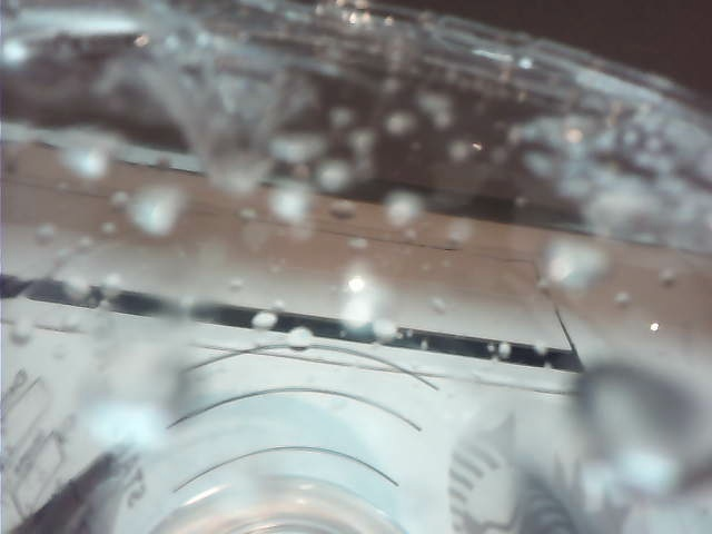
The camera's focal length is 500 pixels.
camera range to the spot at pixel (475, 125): 0.32 metres
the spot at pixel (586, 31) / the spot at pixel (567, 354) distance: 0.18 metres
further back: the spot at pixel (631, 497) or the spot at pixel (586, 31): the spot at pixel (586, 31)
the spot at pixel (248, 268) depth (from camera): 0.27 metres
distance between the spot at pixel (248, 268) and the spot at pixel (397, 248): 0.09 metres
